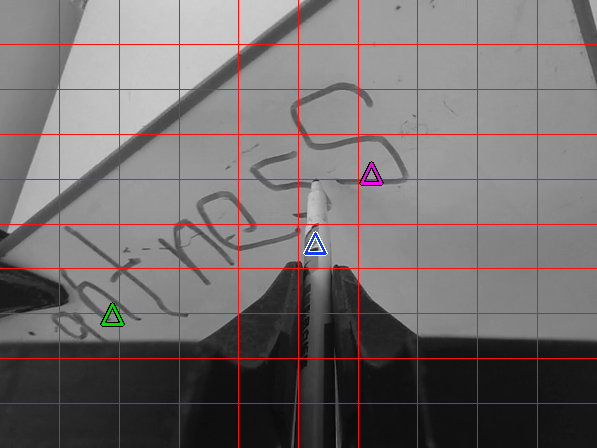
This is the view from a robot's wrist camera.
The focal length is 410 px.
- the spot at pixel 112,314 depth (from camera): 24.1 cm
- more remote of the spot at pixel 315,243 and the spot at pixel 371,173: The spot at pixel 371,173
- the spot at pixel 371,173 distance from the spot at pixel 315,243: 6.8 cm
